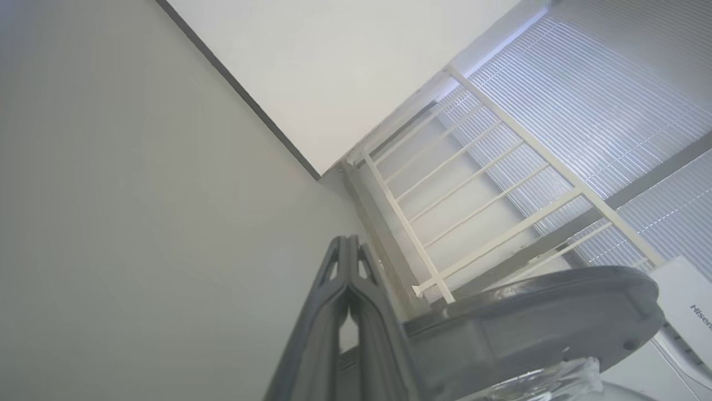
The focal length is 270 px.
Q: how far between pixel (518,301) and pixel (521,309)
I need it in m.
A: 0.008 metres
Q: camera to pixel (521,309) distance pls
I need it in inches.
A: 6.6 inches
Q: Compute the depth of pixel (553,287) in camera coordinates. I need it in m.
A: 0.167 metres
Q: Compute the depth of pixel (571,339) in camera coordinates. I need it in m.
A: 0.177 metres
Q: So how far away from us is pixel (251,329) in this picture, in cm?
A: 63.2 centimetres
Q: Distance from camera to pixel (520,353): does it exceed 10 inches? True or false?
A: false
